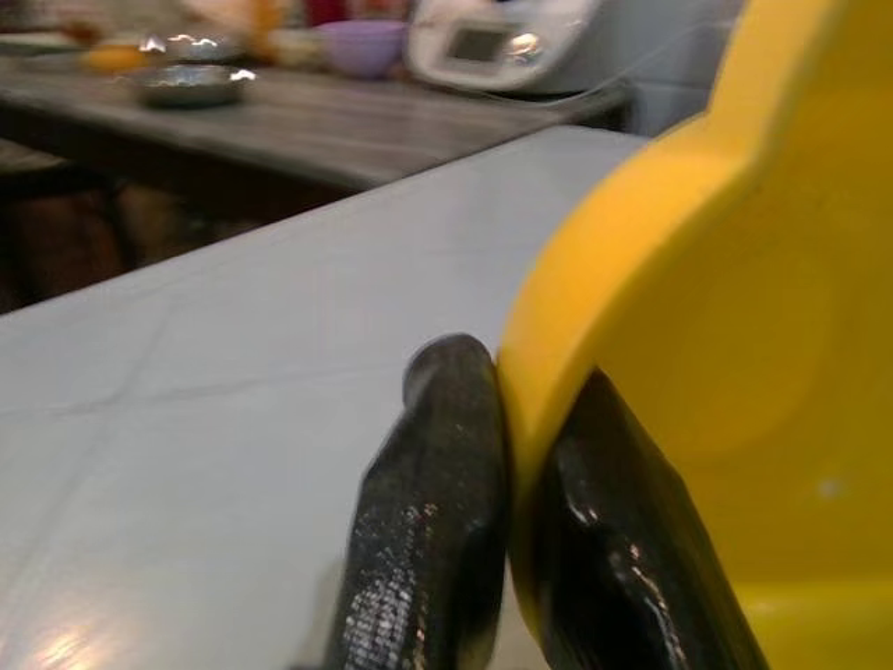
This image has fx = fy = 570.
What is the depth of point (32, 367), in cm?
20.6
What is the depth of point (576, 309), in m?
0.063
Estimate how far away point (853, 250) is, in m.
0.114
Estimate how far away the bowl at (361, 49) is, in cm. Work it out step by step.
Real size ≈ 11.9 cm
Opposite edges: (325, 49), (401, 49)
Apparent size = 401 - 325 = 76 px
Distance from the camera = focal length * real size / apparent size = 570 * 11.9 / 76 = 89.2 cm
